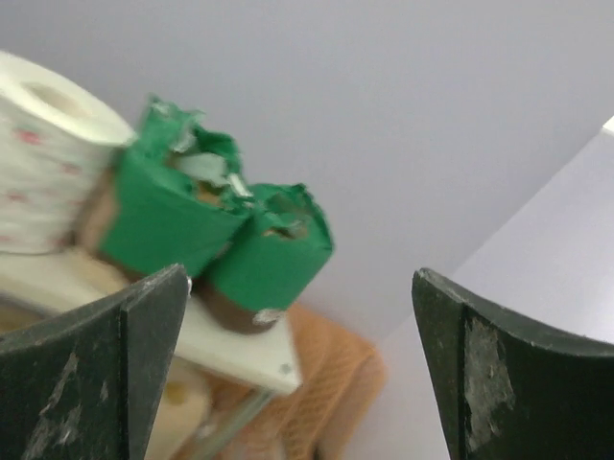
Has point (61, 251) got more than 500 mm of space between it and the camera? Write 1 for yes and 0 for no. 0
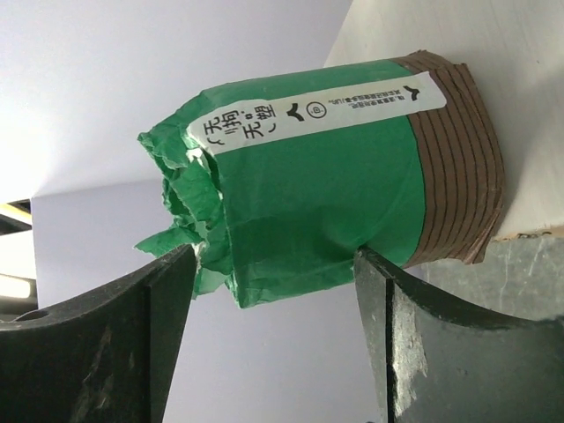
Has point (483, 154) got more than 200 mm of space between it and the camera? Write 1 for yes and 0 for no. 0
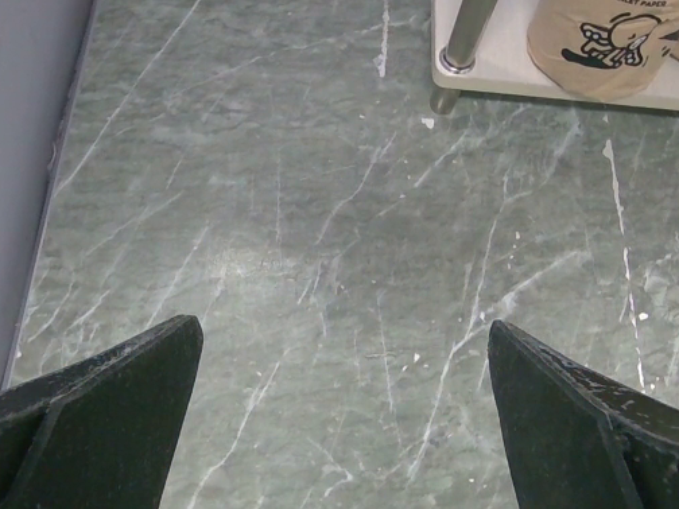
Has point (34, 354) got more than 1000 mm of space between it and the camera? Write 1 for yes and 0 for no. 0
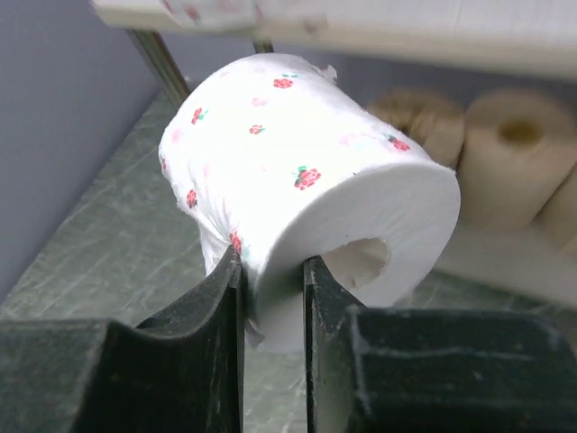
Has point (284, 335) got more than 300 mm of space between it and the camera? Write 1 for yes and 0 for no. 0
